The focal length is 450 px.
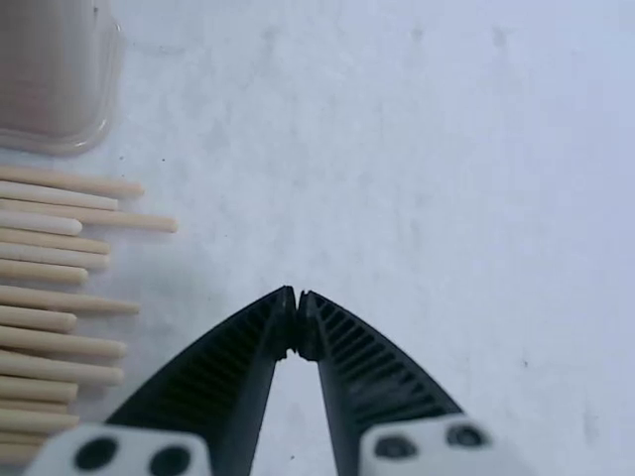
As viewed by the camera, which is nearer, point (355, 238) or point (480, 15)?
point (355, 238)

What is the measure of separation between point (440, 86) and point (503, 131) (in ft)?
0.143

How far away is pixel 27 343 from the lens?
140 mm

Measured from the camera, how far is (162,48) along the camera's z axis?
19.4cm

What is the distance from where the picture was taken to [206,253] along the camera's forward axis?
170 millimetres

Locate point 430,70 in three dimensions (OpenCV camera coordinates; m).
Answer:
(0.056, -0.092, 0.247)

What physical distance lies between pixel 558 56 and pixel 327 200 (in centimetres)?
20.7

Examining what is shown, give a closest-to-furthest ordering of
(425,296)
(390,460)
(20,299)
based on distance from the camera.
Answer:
(390,460), (20,299), (425,296)

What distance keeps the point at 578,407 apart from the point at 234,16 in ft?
0.792

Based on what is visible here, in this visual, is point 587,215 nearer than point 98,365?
No

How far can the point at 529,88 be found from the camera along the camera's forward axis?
27.1cm

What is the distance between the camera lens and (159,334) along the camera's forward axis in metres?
0.154

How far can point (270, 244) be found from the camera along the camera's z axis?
0.179 meters

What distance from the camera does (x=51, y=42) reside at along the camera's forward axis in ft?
0.390

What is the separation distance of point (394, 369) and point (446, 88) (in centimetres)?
19.3

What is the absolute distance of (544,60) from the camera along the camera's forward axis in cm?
28.7

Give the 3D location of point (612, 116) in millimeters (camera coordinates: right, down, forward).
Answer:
(184, -79, 291)

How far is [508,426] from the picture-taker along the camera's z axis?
18.7 centimetres

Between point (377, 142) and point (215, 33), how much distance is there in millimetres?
90

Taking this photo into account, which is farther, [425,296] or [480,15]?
[480,15]

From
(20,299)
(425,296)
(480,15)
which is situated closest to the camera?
(20,299)

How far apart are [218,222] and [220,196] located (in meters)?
0.011

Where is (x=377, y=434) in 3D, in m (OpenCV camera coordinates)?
(0.008, 0.033, 0.075)
